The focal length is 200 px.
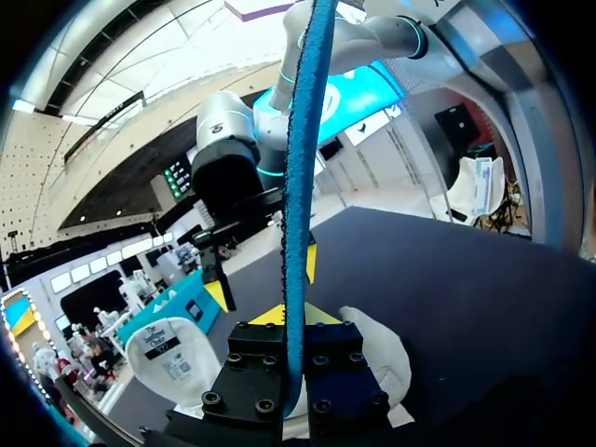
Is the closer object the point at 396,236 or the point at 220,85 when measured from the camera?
the point at 396,236

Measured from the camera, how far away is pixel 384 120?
3080mm

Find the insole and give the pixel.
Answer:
(300, 186)

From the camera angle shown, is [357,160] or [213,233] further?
[357,160]

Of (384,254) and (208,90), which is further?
(208,90)

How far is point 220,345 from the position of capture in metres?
0.362

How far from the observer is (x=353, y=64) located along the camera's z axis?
27.2cm

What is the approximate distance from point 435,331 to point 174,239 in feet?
26.128

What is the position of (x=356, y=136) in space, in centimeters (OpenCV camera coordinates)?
(135.4, -207.1, 396.9)

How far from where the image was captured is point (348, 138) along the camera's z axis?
4275 mm

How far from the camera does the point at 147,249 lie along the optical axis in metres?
5.690

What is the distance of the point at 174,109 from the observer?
4056 millimetres

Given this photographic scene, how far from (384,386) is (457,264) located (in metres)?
0.234

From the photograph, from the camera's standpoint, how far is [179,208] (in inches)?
253.06

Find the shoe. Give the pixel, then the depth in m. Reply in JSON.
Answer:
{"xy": [178, 358], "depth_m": 0.122}

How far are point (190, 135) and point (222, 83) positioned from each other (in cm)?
204.7

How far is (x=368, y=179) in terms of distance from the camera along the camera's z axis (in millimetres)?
4518

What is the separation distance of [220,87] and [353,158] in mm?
4168

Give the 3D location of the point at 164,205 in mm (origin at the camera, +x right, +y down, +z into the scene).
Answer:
(-4951, -855, 6180)
